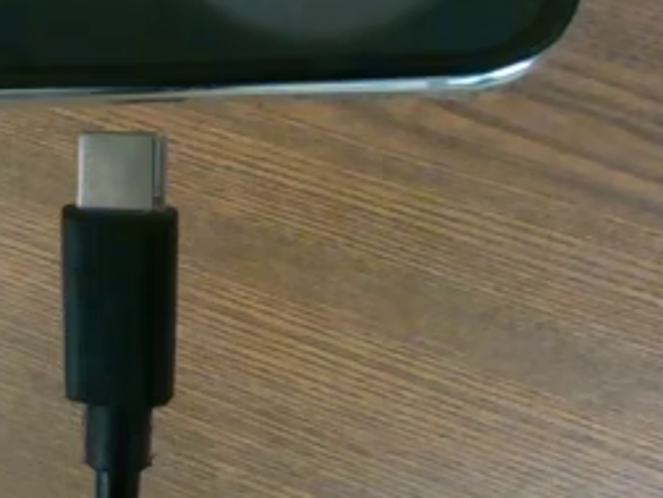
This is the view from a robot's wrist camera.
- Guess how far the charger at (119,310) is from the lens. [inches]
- roughly 3.2 in
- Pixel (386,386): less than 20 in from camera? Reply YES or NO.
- YES
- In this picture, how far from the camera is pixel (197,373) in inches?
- roughly 10.5 in
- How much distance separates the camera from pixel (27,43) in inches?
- roughly 2.7 in
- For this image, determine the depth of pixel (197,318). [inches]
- roughly 10.5 in
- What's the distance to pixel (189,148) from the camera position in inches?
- roughly 10.5 in
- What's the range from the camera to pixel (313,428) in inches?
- roughly 10.5 in
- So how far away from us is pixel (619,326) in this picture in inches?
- roughly 10.8 in
